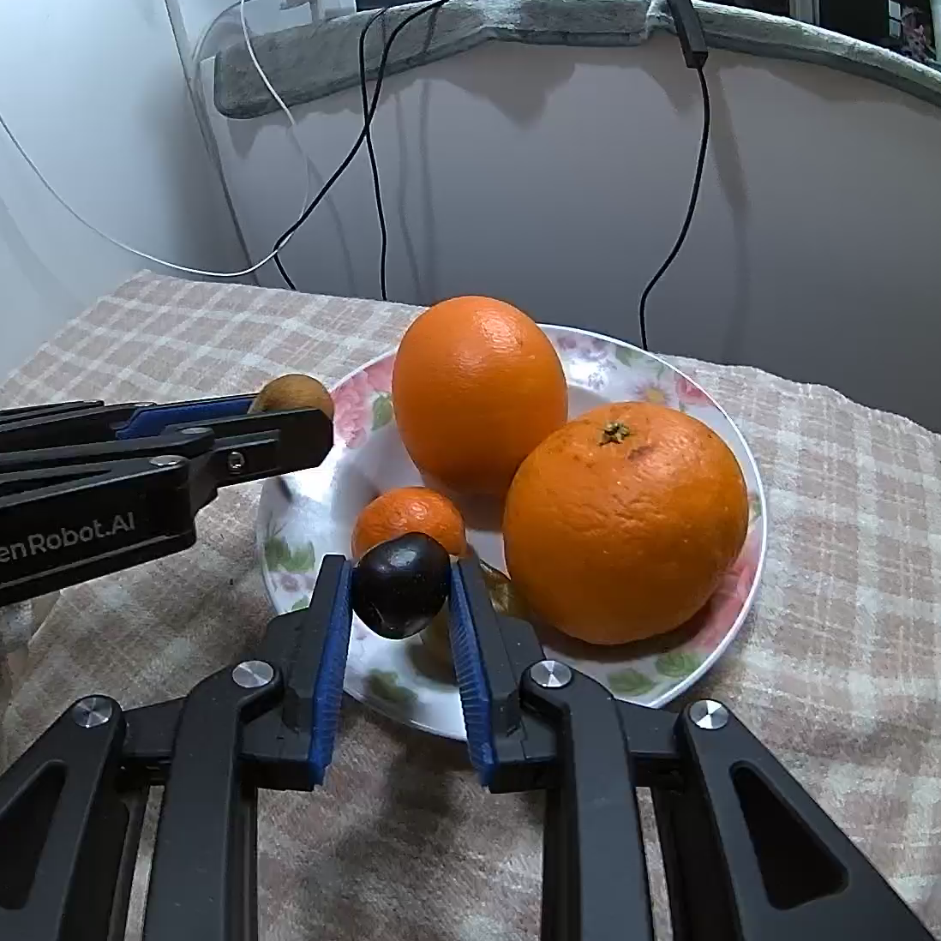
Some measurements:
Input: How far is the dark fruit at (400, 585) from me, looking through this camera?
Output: about 11.0 centimeters
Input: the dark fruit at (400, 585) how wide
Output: about 2.5 centimeters
